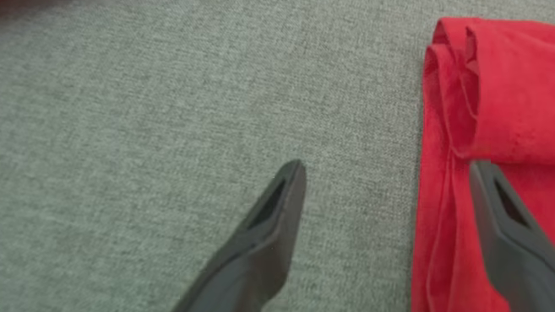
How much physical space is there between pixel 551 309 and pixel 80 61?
0.15 m

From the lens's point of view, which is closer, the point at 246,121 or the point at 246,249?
the point at 246,249

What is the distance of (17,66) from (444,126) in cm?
14.1

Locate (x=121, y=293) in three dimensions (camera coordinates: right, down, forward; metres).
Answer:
(-0.039, 0.036, 0.120)

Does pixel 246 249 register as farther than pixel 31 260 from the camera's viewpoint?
No

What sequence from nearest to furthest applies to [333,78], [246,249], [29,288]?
[246,249] → [29,288] → [333,78]

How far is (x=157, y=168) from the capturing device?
0.440ft

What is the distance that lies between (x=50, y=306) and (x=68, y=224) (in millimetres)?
21

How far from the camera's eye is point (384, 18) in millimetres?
164

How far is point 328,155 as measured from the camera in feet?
0.44

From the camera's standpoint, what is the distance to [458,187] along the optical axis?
117 mm

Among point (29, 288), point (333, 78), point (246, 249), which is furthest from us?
point (333, 78)

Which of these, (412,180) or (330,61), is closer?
(412,180)

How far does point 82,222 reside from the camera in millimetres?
128

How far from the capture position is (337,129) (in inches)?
5.43

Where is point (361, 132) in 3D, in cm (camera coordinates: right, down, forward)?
(2.7, -0.8, 13.7)

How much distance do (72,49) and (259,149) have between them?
74 millimetres

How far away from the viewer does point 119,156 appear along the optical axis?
0.14 metres

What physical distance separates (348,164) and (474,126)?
1.64 inches

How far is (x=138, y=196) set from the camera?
13.1cm

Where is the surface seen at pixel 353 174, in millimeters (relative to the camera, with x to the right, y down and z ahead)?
(23, 6, 130)

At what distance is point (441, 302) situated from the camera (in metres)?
0.10
